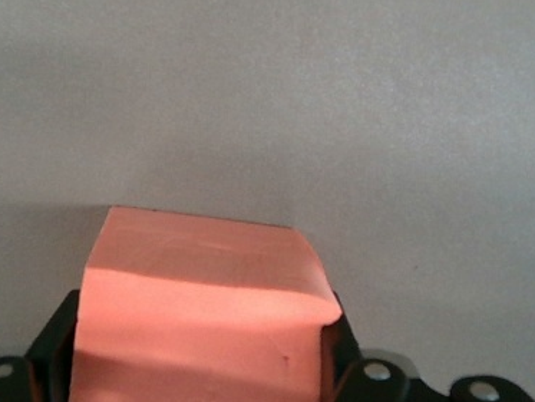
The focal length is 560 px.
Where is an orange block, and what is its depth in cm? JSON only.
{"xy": [205, 313], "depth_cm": 12.9}
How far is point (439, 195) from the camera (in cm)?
18.7
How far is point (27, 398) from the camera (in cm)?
10.4
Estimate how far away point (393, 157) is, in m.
0.183
